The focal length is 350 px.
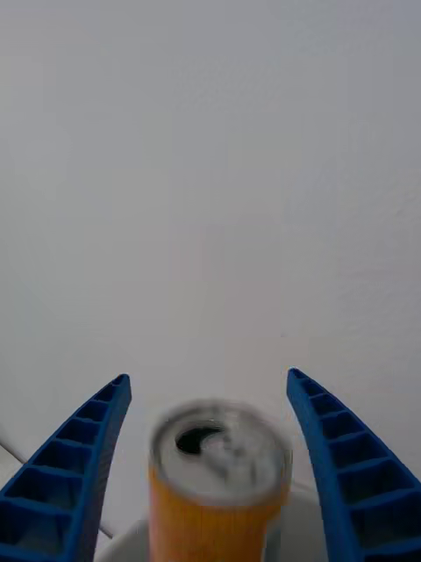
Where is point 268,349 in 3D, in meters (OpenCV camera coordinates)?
(0.044, 0.050, 0.254)

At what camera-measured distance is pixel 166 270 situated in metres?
0.282

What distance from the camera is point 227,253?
247 millimetres

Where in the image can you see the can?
(219, 491)

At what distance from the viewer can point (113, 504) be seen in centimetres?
45.2

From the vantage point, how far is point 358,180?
18.9 cm

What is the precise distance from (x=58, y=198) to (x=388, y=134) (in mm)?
278

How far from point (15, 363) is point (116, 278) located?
0.270 metres

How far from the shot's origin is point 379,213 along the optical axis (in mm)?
189

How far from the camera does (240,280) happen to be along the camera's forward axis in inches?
9.76

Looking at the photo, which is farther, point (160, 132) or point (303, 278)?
point (160, 132)

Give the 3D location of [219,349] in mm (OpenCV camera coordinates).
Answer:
(8, 54, 278)

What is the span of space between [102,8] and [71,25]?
0.111 ft

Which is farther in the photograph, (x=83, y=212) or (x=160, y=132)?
(x=83, y=212)

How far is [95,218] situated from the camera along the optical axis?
30.6 cm

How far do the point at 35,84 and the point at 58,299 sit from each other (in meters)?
0.205

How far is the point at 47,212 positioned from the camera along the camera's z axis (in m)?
0.338

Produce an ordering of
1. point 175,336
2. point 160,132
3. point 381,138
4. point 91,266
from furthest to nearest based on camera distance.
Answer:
1. point 91,266
2. point 175,336
3. point 160,132
4. point 381,138
